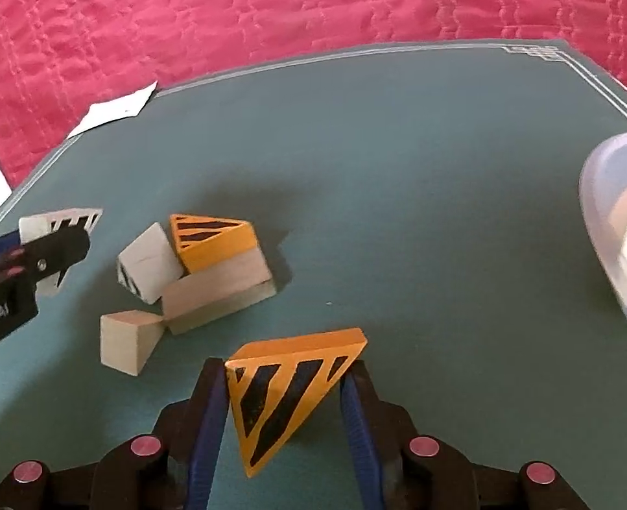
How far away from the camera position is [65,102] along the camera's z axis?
63.8 centimetres

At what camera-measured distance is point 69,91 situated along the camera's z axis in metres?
0.62

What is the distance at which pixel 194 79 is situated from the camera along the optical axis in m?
0.57

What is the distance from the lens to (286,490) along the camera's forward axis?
130 millimetres

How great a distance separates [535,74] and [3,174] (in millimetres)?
1119

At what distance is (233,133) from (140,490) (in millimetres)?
351

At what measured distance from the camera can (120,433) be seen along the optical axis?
158 millimetres

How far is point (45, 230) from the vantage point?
16.4 centimetres

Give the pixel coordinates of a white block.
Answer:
(146,261)

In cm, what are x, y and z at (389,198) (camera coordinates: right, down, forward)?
(4.7, -3.5, 24.5)

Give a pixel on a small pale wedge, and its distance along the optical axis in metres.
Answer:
(129, 342), 0.182 metres

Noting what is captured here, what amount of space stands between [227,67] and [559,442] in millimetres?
636

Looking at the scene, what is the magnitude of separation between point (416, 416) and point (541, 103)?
312 mm

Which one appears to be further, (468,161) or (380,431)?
(468,161)

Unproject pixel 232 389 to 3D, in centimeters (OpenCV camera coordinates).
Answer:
(-2.4, 4.0, 11.3)

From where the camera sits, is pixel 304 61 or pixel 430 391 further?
pixel 304 61

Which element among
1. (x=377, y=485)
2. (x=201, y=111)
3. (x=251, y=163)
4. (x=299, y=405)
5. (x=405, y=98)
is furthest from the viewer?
(x=201, y=111)

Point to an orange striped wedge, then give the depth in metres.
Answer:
(284, 398), 0.112 metres

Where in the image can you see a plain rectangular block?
(216, 291)

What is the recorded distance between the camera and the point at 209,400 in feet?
0.31

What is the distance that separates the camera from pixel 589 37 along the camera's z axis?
45.2 centimetres
